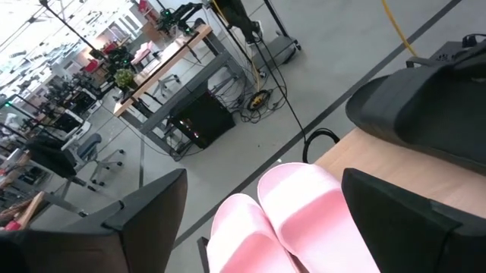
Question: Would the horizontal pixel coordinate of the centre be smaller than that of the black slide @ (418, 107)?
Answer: Yes

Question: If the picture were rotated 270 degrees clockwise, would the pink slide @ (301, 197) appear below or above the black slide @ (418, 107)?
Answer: Below

